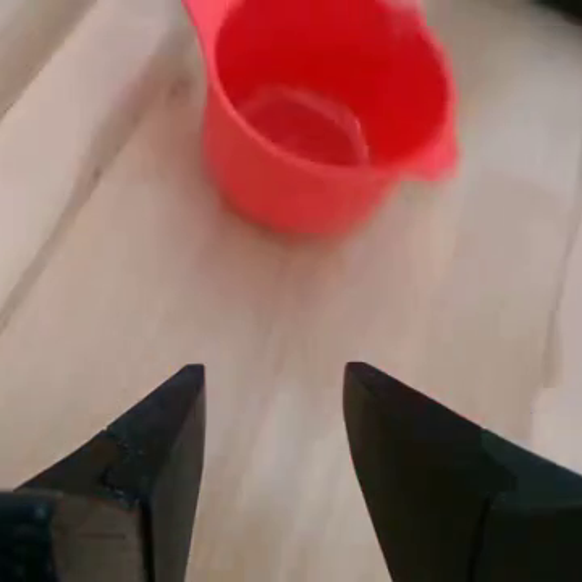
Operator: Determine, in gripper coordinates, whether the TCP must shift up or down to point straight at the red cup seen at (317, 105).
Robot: up
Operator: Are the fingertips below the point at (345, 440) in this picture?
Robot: no
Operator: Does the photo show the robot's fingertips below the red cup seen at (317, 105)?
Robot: yes
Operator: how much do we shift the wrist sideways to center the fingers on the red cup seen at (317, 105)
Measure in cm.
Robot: right: 3.0
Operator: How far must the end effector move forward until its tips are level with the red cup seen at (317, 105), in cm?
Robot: 14.2
